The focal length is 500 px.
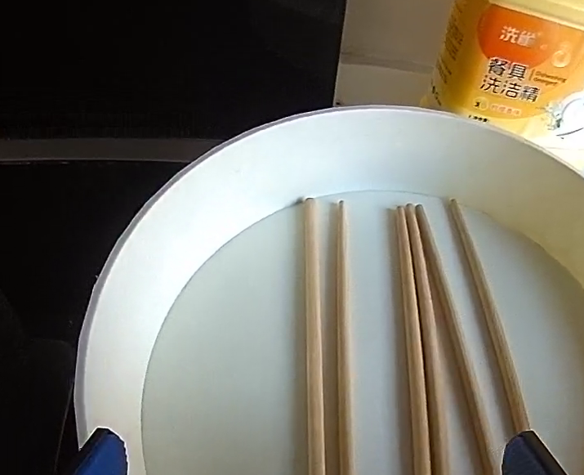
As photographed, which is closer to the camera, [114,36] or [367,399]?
[367,399]

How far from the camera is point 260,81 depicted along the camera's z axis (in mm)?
301

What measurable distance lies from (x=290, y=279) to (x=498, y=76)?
0.171m

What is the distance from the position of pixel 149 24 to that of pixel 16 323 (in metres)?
0.182

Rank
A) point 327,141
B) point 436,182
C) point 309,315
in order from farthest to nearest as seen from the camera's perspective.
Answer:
point 436,182
point 327,141
point 309,315

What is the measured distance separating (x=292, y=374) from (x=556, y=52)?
233 mm

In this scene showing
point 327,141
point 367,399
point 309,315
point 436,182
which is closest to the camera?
point 367,399

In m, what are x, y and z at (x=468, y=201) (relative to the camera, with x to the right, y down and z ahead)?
(0.106, -0.023, 0.289)

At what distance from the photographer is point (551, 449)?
0.203 metres

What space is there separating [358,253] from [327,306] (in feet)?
0.125

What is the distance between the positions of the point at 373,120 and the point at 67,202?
0.208 metres

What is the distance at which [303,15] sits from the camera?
265 millimetres

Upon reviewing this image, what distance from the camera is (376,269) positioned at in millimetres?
262

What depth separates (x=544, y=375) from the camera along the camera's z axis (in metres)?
0.228

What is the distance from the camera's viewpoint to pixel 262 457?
199mm

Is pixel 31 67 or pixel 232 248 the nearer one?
pixel 232 248

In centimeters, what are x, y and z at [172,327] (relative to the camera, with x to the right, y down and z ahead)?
(-5.8, 4.3, 23.5)

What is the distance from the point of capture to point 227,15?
267 millimetres

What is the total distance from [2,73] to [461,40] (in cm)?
30.0

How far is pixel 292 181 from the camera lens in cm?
27.2

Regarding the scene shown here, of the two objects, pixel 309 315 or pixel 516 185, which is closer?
pixel 309 315

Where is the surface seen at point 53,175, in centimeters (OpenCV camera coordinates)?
(-17.3, -4.9, 33.4)

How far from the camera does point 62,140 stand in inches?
13.47
